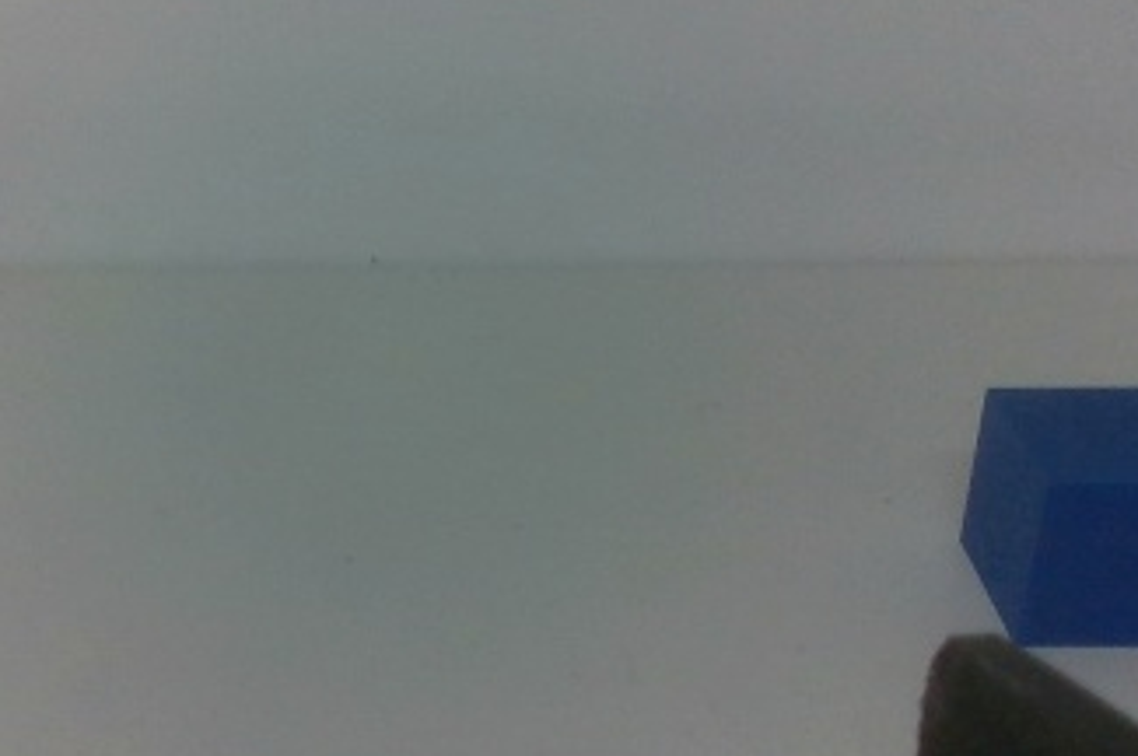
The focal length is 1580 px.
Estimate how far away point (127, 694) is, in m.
0.409
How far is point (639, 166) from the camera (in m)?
0.624
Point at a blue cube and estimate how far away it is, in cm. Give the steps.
Pixel: (1104, 516)
Edge pixels: (1106, 390), (1106, 645)
Size in the image = 645 − 390 = 255 px
Actual size ≈ 6.8 cm
Depth = focal length × actual size / size in the image = 1580 × 6.8 / 255 = 42.1 cm
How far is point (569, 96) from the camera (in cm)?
61.1
